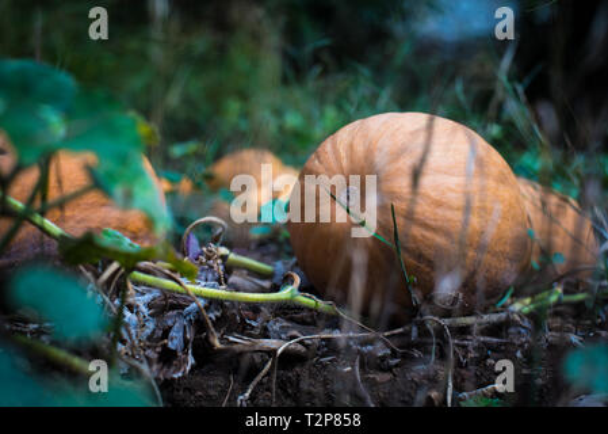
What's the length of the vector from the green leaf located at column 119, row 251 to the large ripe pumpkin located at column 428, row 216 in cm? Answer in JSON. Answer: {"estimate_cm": 40.5}
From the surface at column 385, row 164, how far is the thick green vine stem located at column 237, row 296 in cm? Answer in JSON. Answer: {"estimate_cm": 25.8}
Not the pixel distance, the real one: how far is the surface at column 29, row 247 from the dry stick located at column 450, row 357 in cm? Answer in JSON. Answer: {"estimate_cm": 53.4}
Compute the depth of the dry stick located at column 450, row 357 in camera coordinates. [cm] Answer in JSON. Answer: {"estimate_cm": 79.4}
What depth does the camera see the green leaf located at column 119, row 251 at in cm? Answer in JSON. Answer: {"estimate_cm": 65.2}
